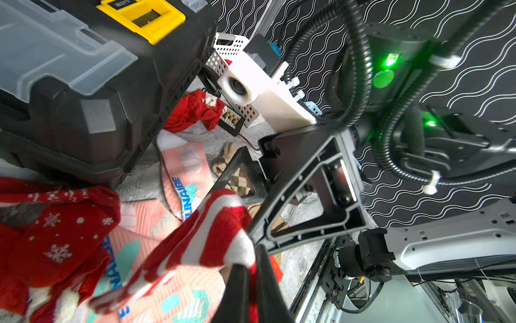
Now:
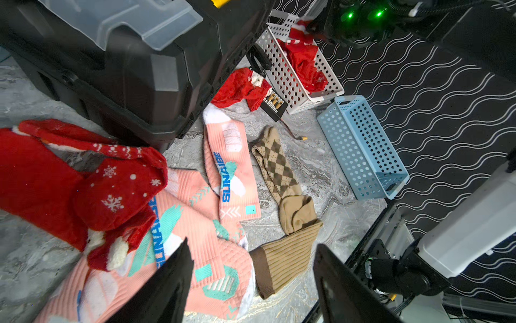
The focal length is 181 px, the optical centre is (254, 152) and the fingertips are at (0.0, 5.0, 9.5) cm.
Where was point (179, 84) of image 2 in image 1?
[115, 123]
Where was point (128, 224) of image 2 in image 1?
[77, 272]
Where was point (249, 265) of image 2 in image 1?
[219, 283]
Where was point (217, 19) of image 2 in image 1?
[153, 56]
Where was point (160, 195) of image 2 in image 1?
[114, 233]
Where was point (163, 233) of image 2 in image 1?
[120, 273]
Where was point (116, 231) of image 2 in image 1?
[63, 283]
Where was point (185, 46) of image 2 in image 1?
[118, 87]
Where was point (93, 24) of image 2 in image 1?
[12, 79]
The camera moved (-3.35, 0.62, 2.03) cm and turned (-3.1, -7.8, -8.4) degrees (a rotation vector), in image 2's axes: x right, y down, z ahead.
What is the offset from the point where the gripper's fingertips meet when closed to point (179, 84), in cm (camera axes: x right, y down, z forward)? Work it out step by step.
In image 1: (115, 123)
Lens distortion: small
Without the rotation = (115, 123) rotated by (3.1, 7.8, 8.4) degrees = (155, 99)
Shift in x = 155 - 179 = -24 px
Pixels from centre = 155 - 254 = -99 px
Depth = (focal length * move right - pixels from centre * move ahead) / shift = (181 * (-3.35) - (-99) * 2.03) / (-24) = (-606.35 - (-200.97)) / (-24) = -405.38 / (-24) = 16.9 cm
Right of the camera ≈ -7.0 cm
Down from the camera ≈ -6.0 cm
Offset = (right, down, depth) - fingertips = (-7.0, -6.0, 16.9) - (0.0, 5.0, 9.5) = (-7.0, -11.0, 7.4) cm
Between the fingers? no
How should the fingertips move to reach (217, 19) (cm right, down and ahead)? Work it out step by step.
In image 1: (153, 56)
Lens distortion: small
Without the rotation = (153, 56) rotated by (3.1, 7.8, 8.4) degrees = (195, 37)
Shift in x = 195 - 217 = -22 px
Pixels from centre = 195 - 254 = -59 px
Depth = (focal length * move right - pixels from centre * move ahead) / shift = (181 * (-3.35) - (-59) * 2.03) / (-22) = (-606.35 - (-119.77)) / (-22) = -486.58 / (-22) = 22.1 cm
Right of the camera ≈ -4.4 cm
Down from the camera ≈ -15.2 cm
Offset = (right, down, depth) - fingertips = (-4.4, -15.2, 22.1) - (0.0, 5.0, 9.5) = (-4.4, -20.2, 12.6) cm
Between the fingers? no
